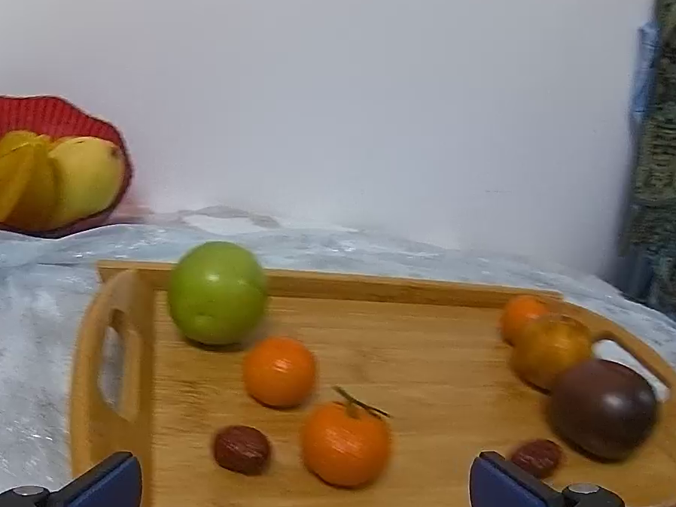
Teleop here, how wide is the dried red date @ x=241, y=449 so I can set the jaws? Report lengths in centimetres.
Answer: About 2.6 cm.
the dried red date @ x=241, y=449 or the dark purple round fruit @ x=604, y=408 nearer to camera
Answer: The dried red date sits closer.
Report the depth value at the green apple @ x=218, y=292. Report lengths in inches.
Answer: It's about 11.8 in away.
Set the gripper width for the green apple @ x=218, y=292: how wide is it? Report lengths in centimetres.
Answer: I'd put it at 5.7 cm.
